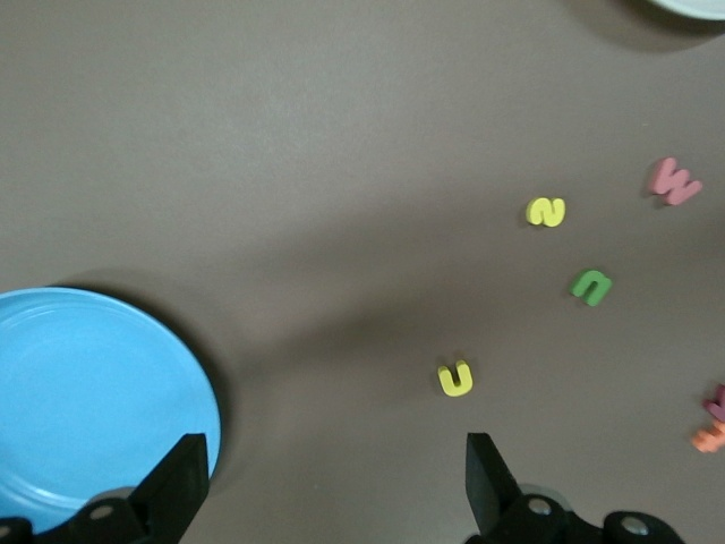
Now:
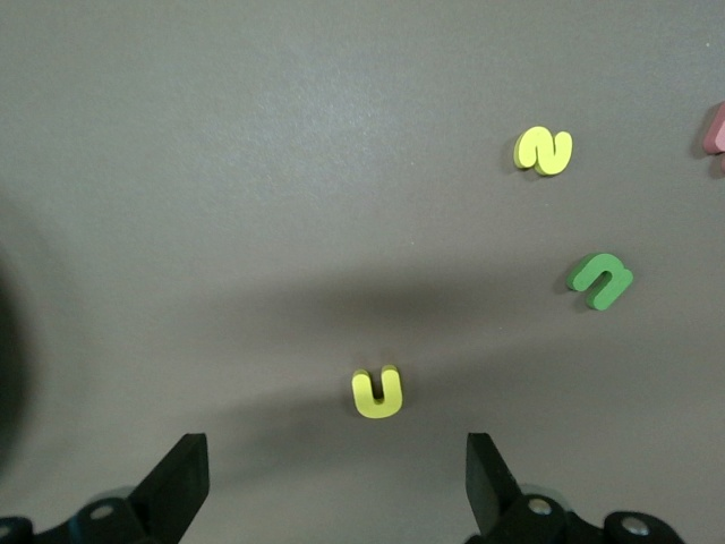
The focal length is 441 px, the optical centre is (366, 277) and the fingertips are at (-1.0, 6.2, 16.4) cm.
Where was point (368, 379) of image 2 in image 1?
[449, 371]
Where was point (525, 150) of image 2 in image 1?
[534, 214]
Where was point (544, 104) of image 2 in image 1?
[542, 180]
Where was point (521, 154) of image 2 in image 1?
[532, 216]
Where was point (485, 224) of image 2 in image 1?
[512, 262]
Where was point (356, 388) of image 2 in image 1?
[441, 378]
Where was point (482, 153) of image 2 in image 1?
[504, 216]
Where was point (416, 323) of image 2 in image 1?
[474, 332]
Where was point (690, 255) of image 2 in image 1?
[647, 261]
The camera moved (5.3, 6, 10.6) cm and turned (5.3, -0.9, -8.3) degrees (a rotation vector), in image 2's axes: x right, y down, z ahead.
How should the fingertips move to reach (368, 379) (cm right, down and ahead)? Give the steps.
Same point in image 1: (449, 371)
Lens distortion: small
Without the rotation = (449, 371) rotated by (-5.3, 0.9, 8.3) degrees = (441, 427)
Shift in x = 441 - 368 = 73 px
Pixels from centre = 441 - 366 = 75 px
Depth = (focal length * move right - pixels from centre * move ahead) / shift = (441 * 5.3 - 75 * 10.6) / 73 = (2337.3 - 795) / 73 = 1542.3 / 73 = 21.1 cm
Right of the camera = (x - centre x) * depth / focal length = (368 - 366) * 21.1 / 441 = 0.1 cm
Down from the camera = (y - centre y) * depth / focal length = (379 - 277) * 21.1 / 441 = 4.9 cm
Offset = (right, down, depth) - fingertips = (0.1, 4.9, 21.1) - (-1.0, 6.2, 16.4) = (1.1, -1.3, 4.7) cm
Would closing now pinch that exact spot? no
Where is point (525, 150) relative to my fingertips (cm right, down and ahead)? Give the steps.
Same point in image 1: (534, 214)
Lens distortion: small
Without the rotation = (534, 214) rotated by (-5.3, 0.9, 8.3) degrees = (545, 280)
Shift in y = 280 - 150 = 130 px
Pixels from centre = 280 - 277 = 3 px
Depth = (focal length * move down - pixels from centre * move ahead) / shift = (441 * 6 - 3 * 10.6) / 130 = (2646 - 31.8) / 130 = 2614.2 / 130 = 20.1 cm
Right of the camera = (x - centre x) * depth / focal length = (525 - 366) * 20.1 / 441 = 7.2 cm
Down from the camera = (y - centre y) * depth / focal length = (150 - 277) * 20.1 / 441 = -5.8 cm
Offset = (right, down, depth) - fingertips = (7.2, -5.8, 20.1) - (-1.0, 6.2, 16.4) = (8.2, -12.0, 3.7) cm
Would closing now pinch that exact spot? no
